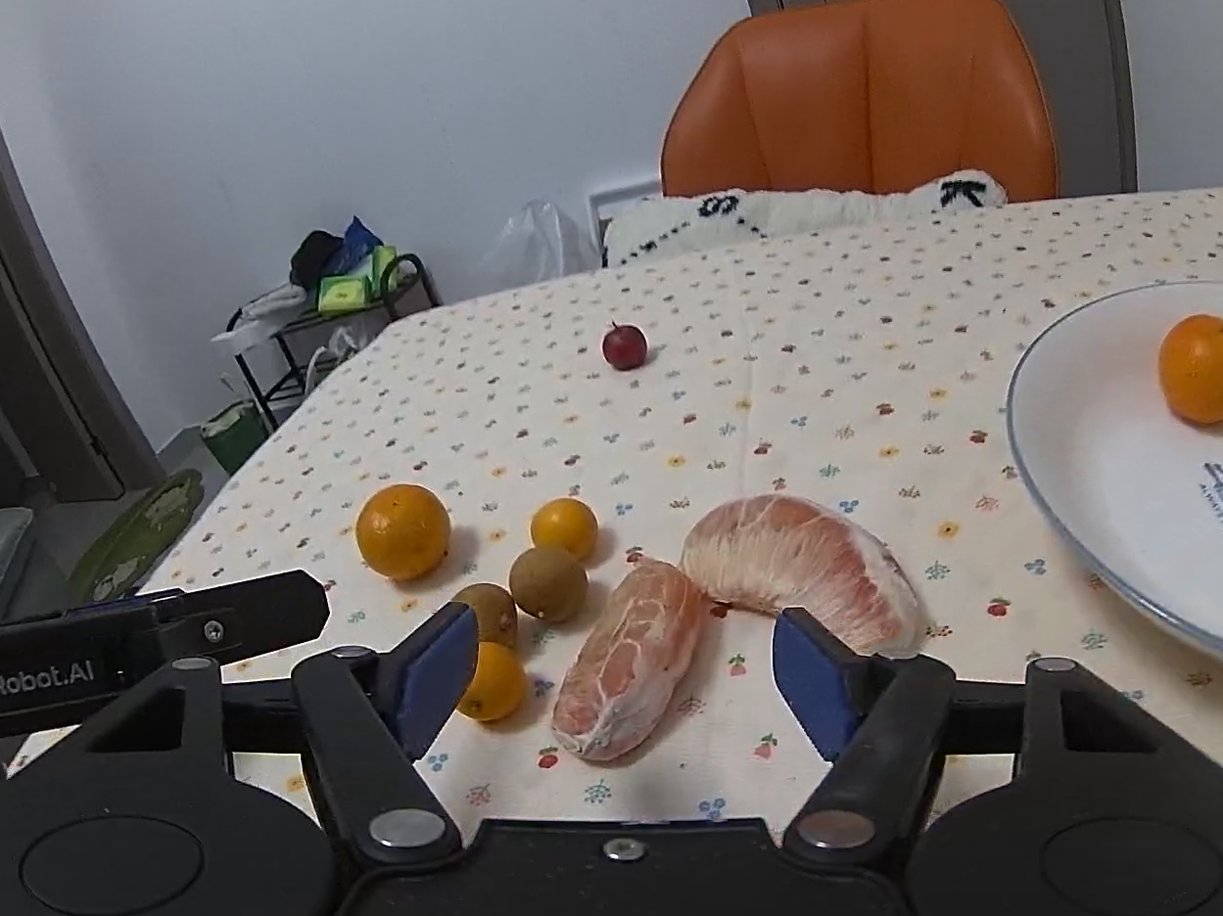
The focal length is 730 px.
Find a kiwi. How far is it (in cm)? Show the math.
Location: (544, 576)
Endpoints: (512, 565), (584, 601)
Size in the image = sqrt((584 - 512)**2 + (601 - 565)**2) = 80 px
Actual size ~ 2.7 cm
Distance = focal length * actual size / size in the image = 730 * 2.7 / 80 = 24.6 cm
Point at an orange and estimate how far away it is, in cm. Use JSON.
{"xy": [1202, 356], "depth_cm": 20.1}
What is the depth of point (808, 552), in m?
0.21
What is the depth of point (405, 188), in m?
1.79
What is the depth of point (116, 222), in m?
2.01
